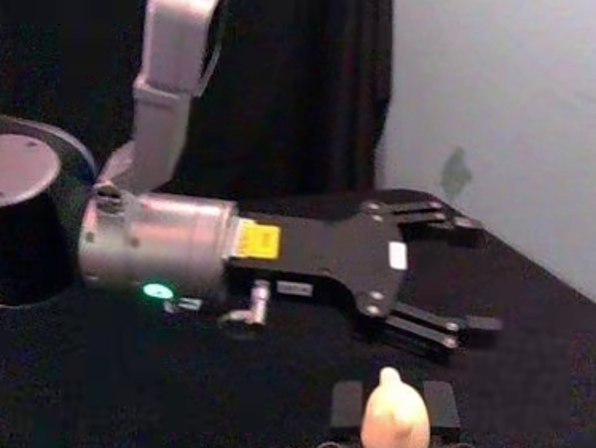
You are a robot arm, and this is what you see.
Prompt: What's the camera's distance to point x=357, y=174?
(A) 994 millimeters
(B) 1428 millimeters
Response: (A)

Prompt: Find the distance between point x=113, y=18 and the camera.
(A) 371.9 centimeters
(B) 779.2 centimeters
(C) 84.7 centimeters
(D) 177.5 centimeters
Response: (C)

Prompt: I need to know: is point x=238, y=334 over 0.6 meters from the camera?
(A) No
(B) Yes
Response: (A)

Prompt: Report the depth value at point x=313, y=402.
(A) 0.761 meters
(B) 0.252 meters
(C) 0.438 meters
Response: (C)

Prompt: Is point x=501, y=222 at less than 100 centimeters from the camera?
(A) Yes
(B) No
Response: (A)

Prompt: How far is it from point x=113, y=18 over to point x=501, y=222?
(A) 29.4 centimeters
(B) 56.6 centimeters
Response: (B)

